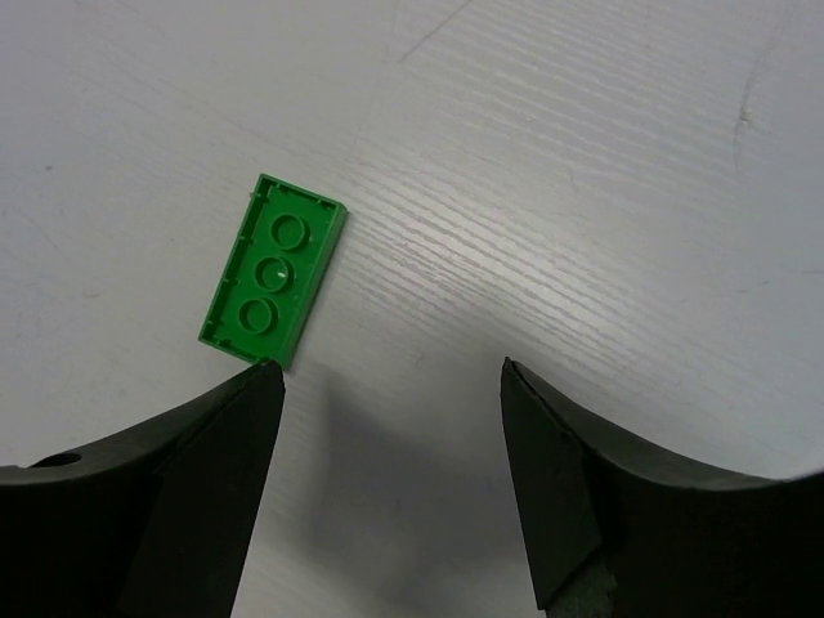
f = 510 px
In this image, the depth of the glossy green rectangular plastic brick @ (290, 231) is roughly 18.0 cm.
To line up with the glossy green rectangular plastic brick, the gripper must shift left.
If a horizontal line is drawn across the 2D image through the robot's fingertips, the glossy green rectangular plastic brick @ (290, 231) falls above it.
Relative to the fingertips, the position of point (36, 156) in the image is higher.
